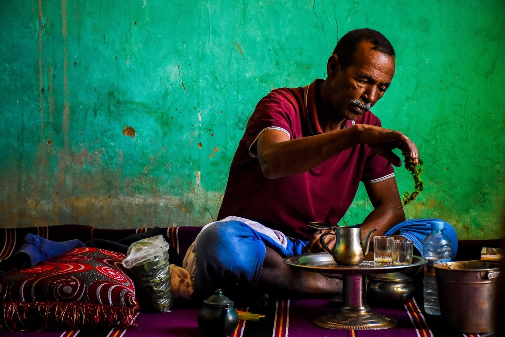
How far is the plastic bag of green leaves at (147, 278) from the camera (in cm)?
262.5
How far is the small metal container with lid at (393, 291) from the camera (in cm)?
259.8
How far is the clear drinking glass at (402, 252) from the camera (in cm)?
239.5
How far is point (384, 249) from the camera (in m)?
2.396
